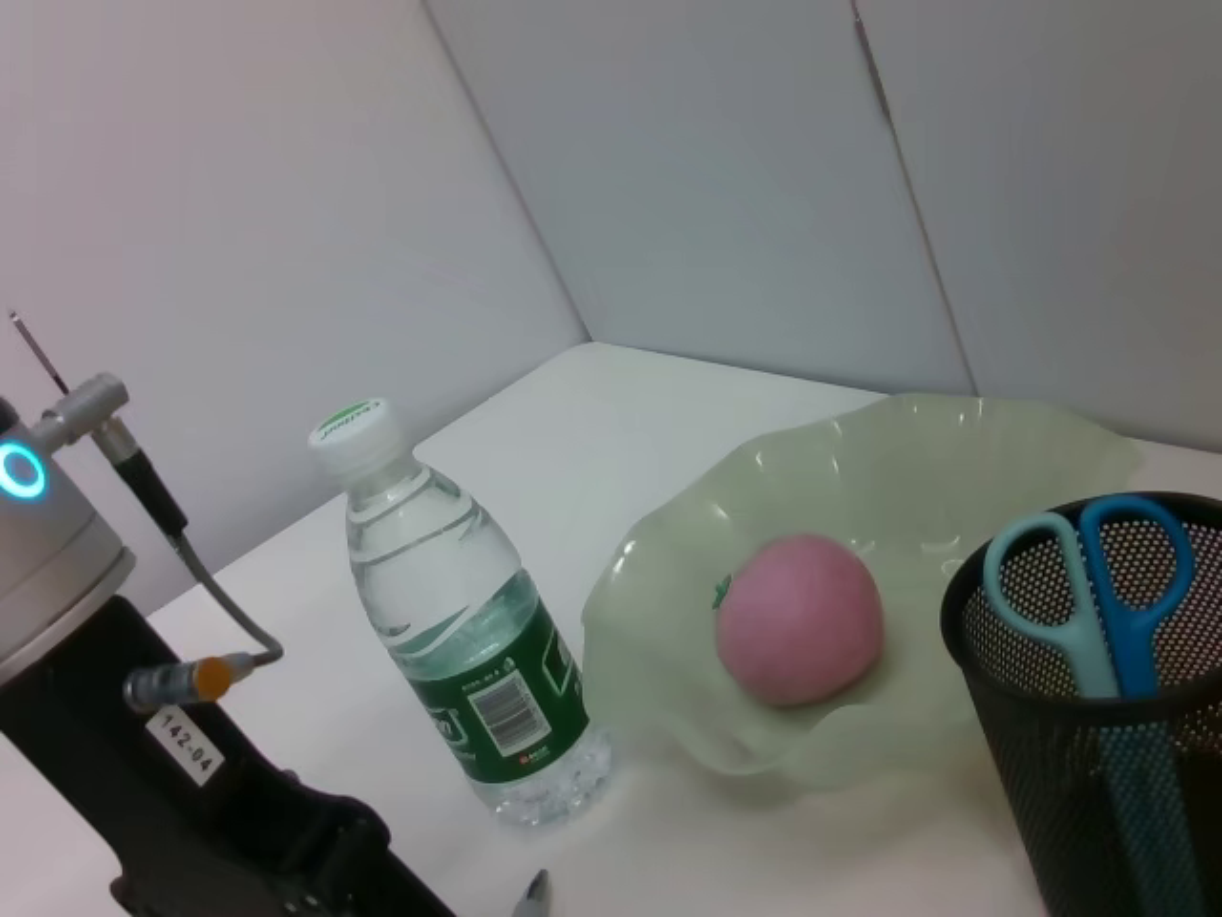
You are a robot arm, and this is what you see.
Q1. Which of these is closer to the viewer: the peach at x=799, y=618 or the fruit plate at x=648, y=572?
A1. It's the peach.

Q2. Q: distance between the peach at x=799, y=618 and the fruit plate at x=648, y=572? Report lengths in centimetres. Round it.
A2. About 9 centimetres, straight-line.

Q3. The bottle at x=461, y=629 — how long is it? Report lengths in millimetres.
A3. 181 millimetres, roughly.

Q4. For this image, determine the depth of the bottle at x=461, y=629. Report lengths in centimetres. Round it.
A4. 42 centimetres or so.

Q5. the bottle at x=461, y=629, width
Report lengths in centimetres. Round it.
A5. About 6 centimetres.

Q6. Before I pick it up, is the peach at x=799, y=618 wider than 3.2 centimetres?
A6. yes

